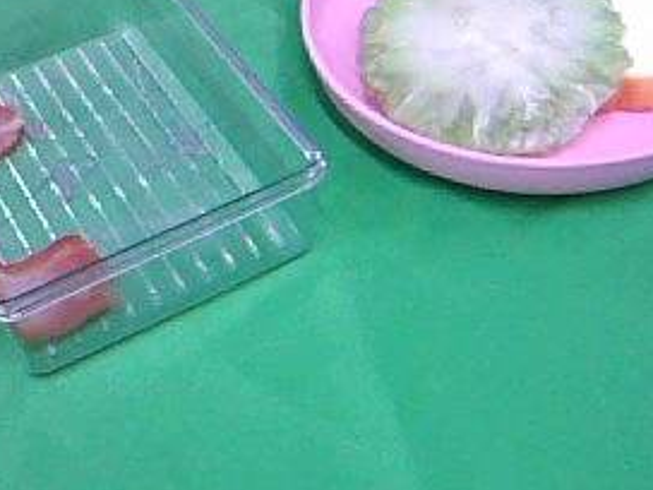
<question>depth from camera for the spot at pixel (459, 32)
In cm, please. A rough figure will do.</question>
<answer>around 51 cm</answer>
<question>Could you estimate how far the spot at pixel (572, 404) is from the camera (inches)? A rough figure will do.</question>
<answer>around 16 in</answer>
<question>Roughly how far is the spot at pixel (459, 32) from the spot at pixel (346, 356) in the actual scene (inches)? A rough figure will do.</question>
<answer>around 6 in</answer>
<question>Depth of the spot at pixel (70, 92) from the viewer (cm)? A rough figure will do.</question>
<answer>around 54 cm</answer>
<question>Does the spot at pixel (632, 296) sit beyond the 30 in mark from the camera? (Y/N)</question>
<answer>N</answer>
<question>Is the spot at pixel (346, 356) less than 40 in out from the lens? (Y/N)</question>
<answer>Y</answer>
